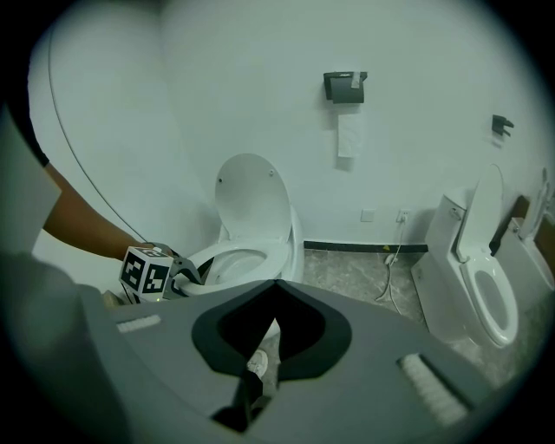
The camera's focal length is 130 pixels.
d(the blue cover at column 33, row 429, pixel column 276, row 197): No blue cover in view.
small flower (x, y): Not in the image.
lid (x, y): column 251, row 200
viewer distance to pixel column 259, row 168: 49.4 cm.
seat position in the image: column 262, row 248
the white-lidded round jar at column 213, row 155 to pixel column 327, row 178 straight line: Can't see any white-lidded round jar.
